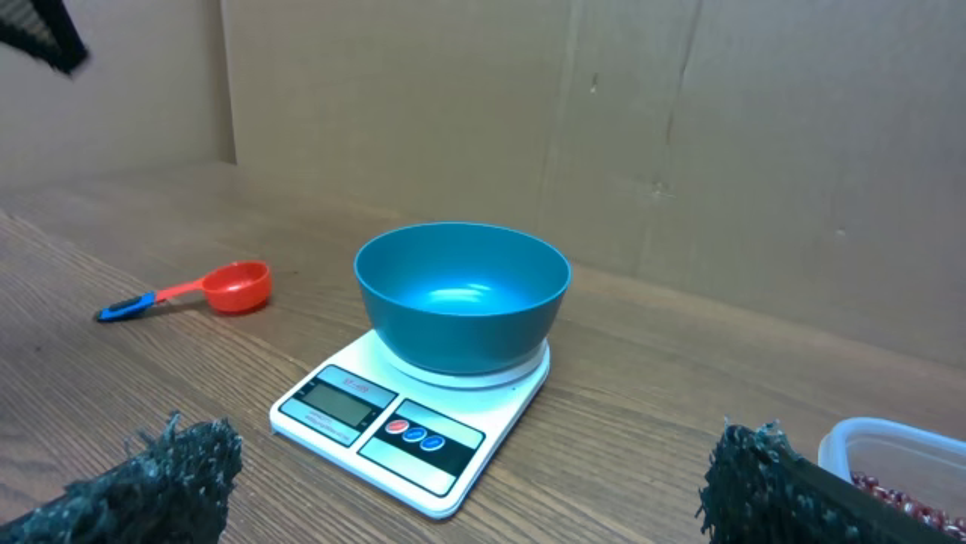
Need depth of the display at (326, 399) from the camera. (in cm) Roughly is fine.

35 cm

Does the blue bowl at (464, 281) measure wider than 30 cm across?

nope

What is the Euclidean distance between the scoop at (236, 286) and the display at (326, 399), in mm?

219 mm

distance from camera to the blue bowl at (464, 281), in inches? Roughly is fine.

18 in

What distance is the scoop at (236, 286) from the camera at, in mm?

501 mm

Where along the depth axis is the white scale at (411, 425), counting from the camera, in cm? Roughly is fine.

33 cm

